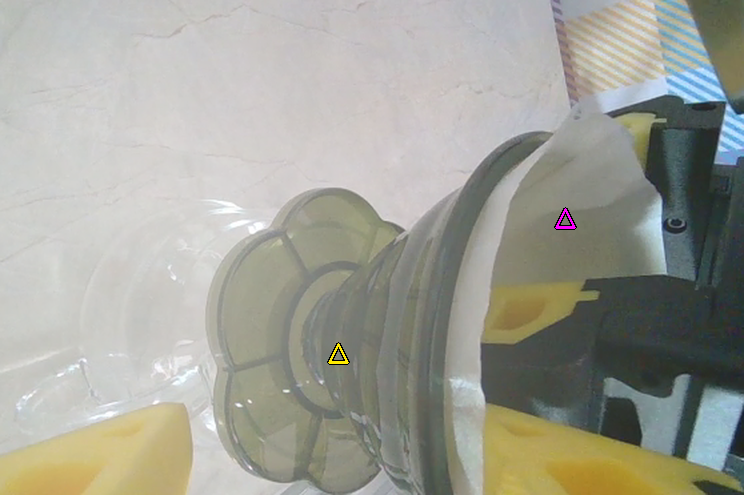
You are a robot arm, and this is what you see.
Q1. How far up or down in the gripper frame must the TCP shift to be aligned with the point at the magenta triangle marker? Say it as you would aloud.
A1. two centimetres up

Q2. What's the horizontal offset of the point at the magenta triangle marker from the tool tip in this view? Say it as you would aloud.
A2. six centimetres right

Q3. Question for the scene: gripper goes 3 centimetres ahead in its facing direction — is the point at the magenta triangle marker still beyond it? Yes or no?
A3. yes

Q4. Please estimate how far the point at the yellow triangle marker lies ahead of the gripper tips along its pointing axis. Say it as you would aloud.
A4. four centimetres

